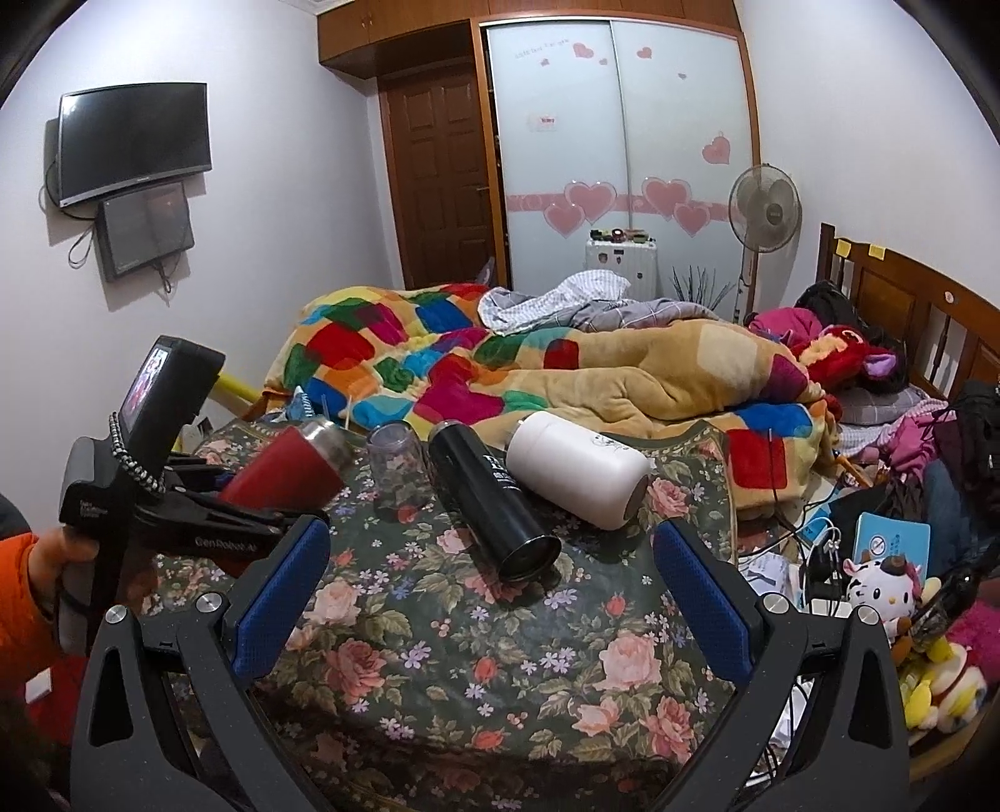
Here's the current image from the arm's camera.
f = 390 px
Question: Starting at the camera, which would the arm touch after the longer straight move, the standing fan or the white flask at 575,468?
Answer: The standing fan.

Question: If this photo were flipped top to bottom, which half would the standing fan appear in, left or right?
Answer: Right.

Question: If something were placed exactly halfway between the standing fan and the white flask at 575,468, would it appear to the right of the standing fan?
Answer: No.

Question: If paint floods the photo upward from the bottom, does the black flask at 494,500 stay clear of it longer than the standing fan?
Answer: No.

